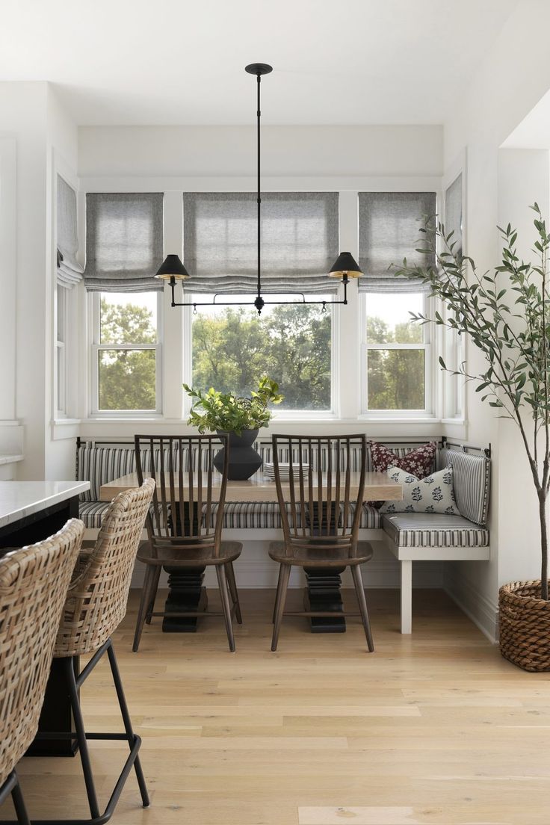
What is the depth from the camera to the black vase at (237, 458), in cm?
383.8
